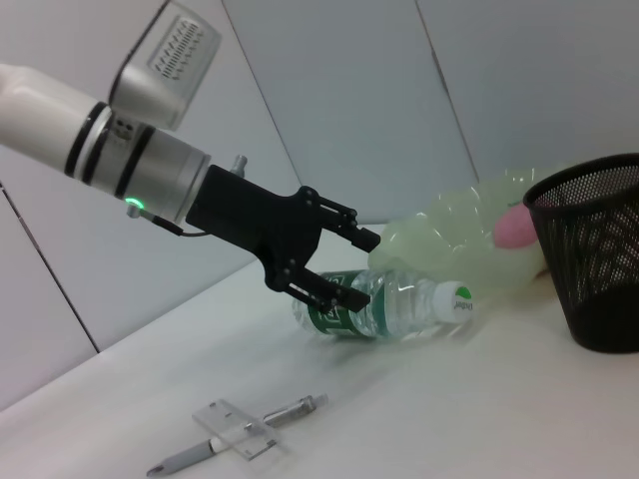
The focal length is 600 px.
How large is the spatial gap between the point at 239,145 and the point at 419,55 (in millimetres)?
382

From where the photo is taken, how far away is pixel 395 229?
2.117 ft

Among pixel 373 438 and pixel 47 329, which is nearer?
pixel 373 438

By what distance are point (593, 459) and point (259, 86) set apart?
786 mm

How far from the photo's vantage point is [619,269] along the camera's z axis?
1.188 feet

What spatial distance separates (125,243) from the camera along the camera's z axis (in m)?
0.868

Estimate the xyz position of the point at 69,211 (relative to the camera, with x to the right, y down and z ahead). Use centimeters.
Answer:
(-34.8, -4.1, 82.7)

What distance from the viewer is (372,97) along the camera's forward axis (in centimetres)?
76.5

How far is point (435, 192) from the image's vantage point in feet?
2.493

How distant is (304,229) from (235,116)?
57.5 centimetres

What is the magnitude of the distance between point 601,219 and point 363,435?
20.6cm

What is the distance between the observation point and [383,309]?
0.473m

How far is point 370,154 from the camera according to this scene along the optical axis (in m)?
0.825

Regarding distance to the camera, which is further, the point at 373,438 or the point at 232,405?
the point at 232,405

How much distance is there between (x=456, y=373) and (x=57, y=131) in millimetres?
310

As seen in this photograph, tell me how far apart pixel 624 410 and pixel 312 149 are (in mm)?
675

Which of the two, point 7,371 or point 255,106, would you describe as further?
point 255,106

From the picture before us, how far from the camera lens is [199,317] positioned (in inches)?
31.99

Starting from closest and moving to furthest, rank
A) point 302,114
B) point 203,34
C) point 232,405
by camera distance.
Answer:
point 203,34 < point 232,405 < point 302,114

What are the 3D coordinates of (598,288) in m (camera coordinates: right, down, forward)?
(0.167, 0.029, 0.373)

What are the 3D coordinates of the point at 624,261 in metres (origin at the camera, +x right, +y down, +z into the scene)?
(0.176, 0.012, 0.360)

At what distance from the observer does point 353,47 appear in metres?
0.747

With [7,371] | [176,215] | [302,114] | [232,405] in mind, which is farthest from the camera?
[302,114]
